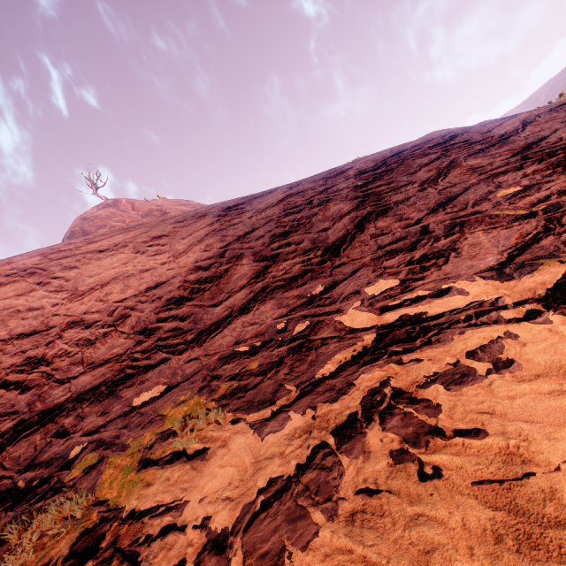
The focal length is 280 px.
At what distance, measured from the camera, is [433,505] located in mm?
1284

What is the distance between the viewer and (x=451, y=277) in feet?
11.5

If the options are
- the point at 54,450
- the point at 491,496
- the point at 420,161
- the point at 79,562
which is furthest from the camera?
the point at 420,161

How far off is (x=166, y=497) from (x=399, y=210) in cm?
605

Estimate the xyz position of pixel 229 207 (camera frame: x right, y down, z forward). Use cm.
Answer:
(-206, -292, 1092)

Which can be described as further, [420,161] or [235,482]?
[420,161]

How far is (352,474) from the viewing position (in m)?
1.65

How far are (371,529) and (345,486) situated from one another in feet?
0.90

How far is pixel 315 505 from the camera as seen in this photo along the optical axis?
154 centimetres

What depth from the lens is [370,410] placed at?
2.07 meters

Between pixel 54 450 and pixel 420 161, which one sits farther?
pixel 420 161

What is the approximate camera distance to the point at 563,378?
1.66m

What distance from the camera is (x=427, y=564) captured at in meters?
1.10

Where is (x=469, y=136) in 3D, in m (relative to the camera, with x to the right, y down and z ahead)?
(5.58, -4.39, 8.48)

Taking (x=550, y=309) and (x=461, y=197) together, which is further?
(x=461, y=197)

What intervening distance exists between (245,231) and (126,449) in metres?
6.23

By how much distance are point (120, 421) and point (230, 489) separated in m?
2.57

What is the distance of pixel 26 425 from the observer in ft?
14.2

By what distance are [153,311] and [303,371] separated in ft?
15.4

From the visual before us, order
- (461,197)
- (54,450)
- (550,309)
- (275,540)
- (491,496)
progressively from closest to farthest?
(491,496)
(275,540)
(550,309)
(54,450)
(461,197)

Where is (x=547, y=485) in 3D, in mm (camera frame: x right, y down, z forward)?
(1118, 853, 1194)

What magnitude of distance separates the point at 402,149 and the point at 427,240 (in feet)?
22.6

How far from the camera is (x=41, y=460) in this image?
3627 millimetres
